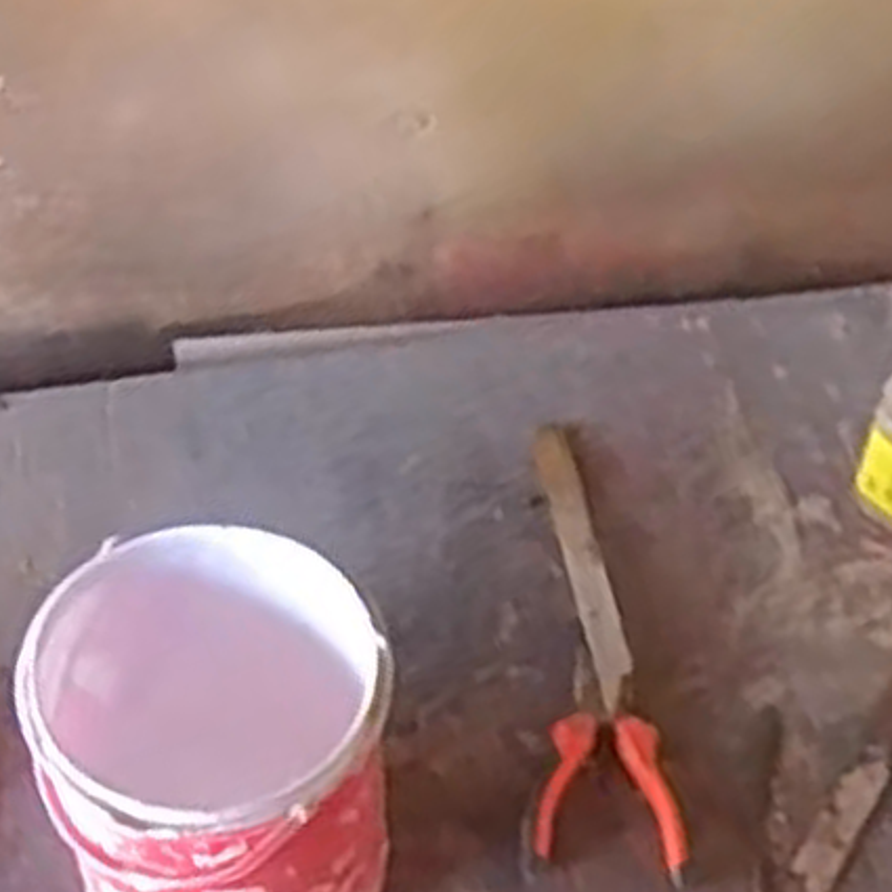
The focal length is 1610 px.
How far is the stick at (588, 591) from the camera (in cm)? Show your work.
Opposite edges: (547, 426), (621, 710)
Real size ~ 18.8 cm
Size in the image = sqrt((621 - 547)**2 + (710 - 426)**2) = 293 px
Distance from the camera = focal length * real size / size in the image = 1610 * 18.8 / 293 = 103.3 cm
